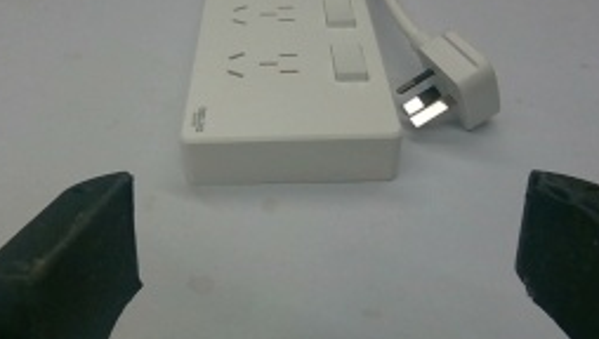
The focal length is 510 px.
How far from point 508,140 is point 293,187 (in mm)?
99

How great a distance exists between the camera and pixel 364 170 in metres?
0.207

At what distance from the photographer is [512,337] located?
0.164 meters

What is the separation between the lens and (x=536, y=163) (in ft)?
0.719

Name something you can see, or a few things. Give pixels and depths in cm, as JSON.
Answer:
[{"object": "power strip", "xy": [288, 60], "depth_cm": 23.1}, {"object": "white plug", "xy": [446, 92], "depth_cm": 22.2}]

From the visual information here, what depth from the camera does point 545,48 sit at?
28.2cm

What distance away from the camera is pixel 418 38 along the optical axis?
251 mm

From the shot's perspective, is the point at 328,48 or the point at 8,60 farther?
the point at 8,60

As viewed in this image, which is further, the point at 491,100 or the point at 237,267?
the point at 491,100

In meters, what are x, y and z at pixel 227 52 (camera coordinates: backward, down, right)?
(-0.236, -0.054, -0.033)

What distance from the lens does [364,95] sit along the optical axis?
0.212 meters

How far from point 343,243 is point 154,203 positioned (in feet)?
0.250

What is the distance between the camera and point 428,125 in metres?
0.236

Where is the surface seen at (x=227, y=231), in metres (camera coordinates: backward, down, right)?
(-0.193, 0.024, -0.027)

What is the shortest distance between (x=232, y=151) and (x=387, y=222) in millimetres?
65

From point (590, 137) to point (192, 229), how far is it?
0.583ft

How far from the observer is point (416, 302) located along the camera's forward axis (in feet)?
0.567

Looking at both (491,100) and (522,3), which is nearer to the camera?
(491,100)
